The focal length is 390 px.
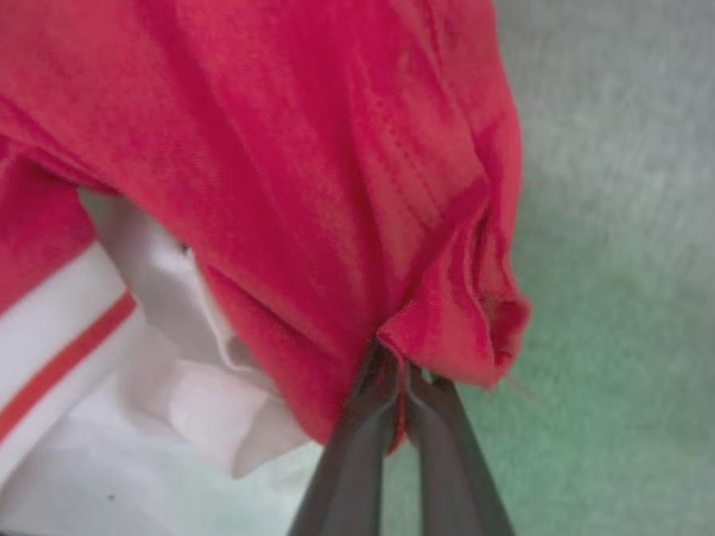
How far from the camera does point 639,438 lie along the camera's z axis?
98mm

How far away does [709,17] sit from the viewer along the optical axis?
2.76 inches

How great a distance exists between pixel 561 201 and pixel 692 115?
32mm

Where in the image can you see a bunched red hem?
(458, 328)

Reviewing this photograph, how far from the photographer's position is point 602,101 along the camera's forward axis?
78 mm

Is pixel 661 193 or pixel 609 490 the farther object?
pixel 609 490

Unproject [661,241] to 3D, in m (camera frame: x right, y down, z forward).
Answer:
(0.070, -0.006, 0.084)

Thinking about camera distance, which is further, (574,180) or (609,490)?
(609,490)

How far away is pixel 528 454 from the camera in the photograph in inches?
4.18

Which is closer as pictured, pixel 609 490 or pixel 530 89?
pixel 530 89

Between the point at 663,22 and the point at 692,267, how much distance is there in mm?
54

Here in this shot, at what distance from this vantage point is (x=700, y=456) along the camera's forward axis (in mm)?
95

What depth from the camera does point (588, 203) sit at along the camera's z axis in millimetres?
84

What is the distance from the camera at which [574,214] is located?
8.6cm

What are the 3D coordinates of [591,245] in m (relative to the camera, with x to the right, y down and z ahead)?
(0.055, -0.005, 0.087)

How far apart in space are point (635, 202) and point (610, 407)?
54 millimetres

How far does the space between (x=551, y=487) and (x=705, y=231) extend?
0.262 ft

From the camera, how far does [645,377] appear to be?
9.3 centimetres
